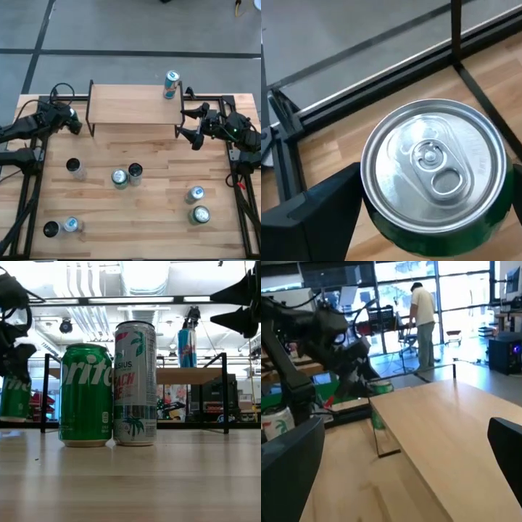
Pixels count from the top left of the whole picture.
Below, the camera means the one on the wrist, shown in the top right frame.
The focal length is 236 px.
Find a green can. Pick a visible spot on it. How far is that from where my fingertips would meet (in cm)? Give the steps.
Where the fingertips would meet: pixel (436, 173), depth: about 11.0 cm
Green can: pixel (433, 174), depth: about 8.7 cm
Ahead = object depth - fingertip depth = 8.7 - 11.0 = -2.3 cm
Right of the fingertips: about -0.3 cm
Down from the fingertips: about -0.4 cm
Straight-line distance = sqrt(ahead^2 + right^2 + down^2) = sqrt((-2.3)^2 + (-0.3)^2 + (-0.4)^2) = 2.4 cm
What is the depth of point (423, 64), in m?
0.276
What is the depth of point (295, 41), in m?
1.689
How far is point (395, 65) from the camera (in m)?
0.289
